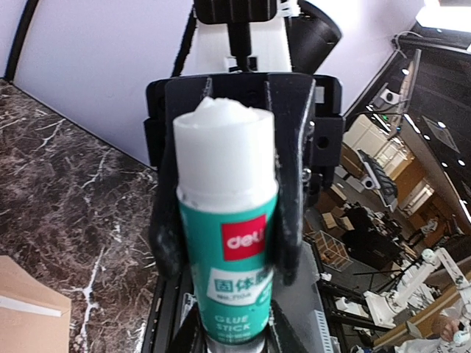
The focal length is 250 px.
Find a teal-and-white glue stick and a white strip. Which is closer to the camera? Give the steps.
Teal-and-white glue stick: pixel (224, 140), depth ≈ 4.1 cm
White strip: pixel (28, 307), depth ≈ 24.6 cm
Depths: 4.1 < 24.6
Answer: teal-and-white glue stick
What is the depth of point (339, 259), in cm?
266.6
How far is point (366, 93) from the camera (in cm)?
62.9
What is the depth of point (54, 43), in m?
0.564
